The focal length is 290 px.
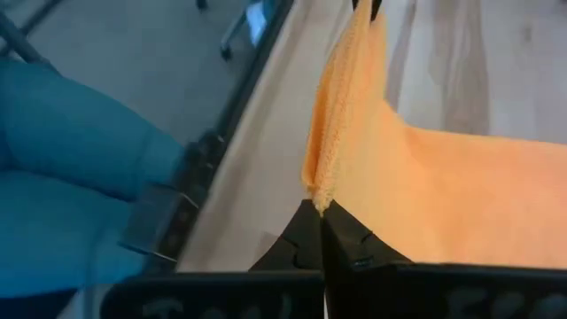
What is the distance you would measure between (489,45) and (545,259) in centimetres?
23.0

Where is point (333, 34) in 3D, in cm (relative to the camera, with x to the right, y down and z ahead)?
(5.6, -14.4, 32.4)

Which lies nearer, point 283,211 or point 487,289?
point 487,289

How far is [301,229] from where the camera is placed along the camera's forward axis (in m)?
0.078

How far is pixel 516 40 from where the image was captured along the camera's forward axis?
0.326 m

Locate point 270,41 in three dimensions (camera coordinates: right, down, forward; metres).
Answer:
(-0.015, -0.134, 0.320)

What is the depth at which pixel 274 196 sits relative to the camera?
247 mm

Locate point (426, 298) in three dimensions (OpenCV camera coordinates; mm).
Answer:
(18, 18, 37)

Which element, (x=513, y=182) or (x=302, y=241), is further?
(x=513, y=182)

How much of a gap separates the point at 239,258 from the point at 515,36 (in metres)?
0.386

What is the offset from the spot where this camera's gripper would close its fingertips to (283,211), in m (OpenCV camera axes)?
(-0.011, 0.024, 0.133)

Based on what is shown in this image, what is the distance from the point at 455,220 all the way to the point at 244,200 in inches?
7.43

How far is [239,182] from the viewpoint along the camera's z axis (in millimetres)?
251

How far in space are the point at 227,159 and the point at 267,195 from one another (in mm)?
50

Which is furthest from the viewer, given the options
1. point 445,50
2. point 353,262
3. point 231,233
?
point 445,50

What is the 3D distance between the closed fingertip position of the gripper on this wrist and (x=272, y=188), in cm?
14.2

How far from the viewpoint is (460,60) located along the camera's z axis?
31.4 cm

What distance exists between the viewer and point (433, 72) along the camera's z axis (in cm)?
30.7

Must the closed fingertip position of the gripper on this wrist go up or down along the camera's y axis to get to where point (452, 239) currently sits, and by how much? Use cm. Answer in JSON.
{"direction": "down", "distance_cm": 5.0}

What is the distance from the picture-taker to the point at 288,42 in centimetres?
31.7

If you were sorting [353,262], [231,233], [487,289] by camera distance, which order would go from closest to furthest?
[487,289]
[353,262]
[231,233]

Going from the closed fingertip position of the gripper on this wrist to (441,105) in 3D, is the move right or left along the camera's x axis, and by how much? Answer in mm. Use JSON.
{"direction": "right", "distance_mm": 149}

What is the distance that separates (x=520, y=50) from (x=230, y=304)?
1.367 ft

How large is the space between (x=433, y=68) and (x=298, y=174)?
0.635 ft

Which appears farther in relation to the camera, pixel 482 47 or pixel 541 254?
pixel 482 47

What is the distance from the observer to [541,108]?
11.28 inches

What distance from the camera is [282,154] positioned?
0.862ft
